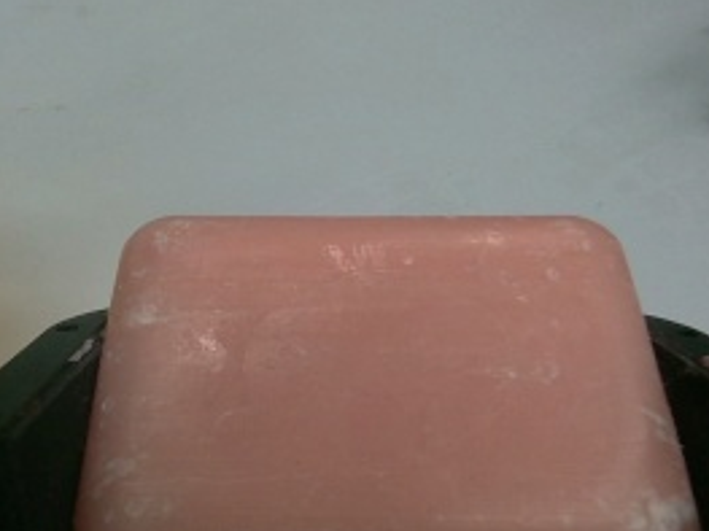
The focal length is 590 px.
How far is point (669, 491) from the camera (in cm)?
6.8
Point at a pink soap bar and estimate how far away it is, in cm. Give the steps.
Pixel: (381, 424)
Edges: (95, 405), (667, 405)
Apparent span = 667 - 95 = 572 px
True span ≈ 7.3 cm
Distance = focal length * true span / apparent span = 590 * 7.3 / 572 = 7.5 cm
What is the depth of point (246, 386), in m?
0.074
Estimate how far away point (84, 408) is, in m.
0.078
